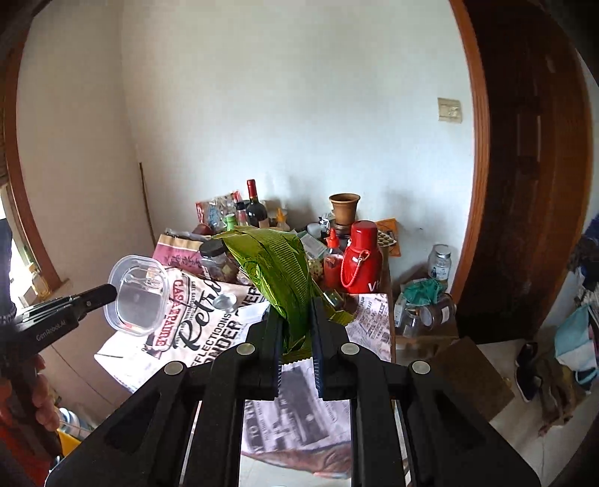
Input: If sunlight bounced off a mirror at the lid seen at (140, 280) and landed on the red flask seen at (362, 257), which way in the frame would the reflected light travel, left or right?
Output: Right
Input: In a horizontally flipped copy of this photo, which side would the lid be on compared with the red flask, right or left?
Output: Right
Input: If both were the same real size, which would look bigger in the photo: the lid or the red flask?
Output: The lid
